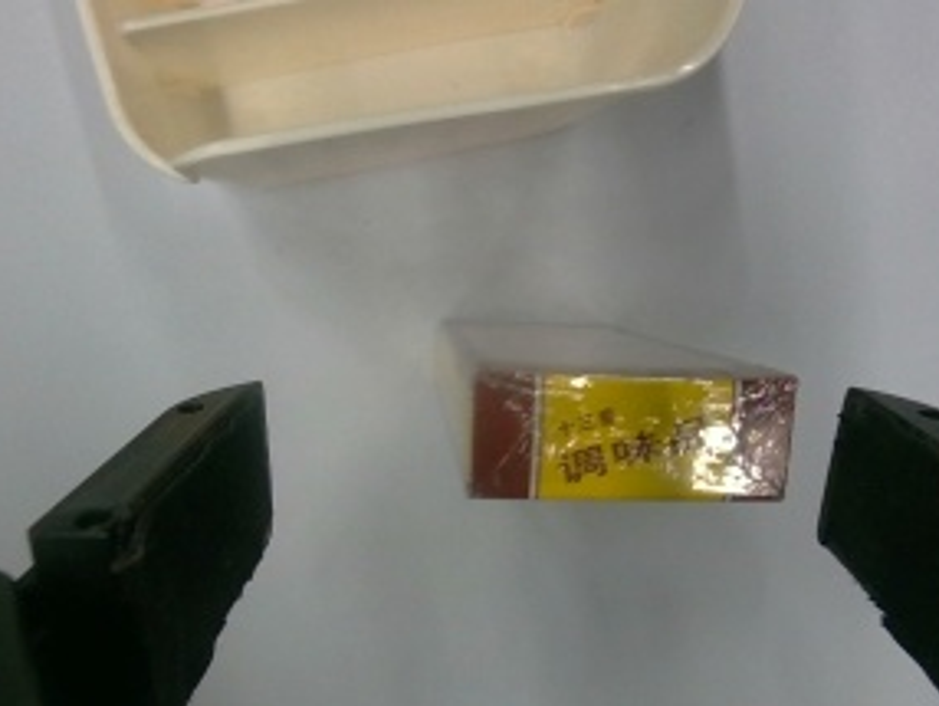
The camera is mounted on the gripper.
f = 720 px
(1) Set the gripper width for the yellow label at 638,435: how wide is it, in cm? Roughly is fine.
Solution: 2 centimetres
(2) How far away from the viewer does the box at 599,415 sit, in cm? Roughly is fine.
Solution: 13 centimetres
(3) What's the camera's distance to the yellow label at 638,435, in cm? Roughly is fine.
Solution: 13 centimetres
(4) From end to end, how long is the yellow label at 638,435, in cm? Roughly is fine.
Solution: 4 centimetres
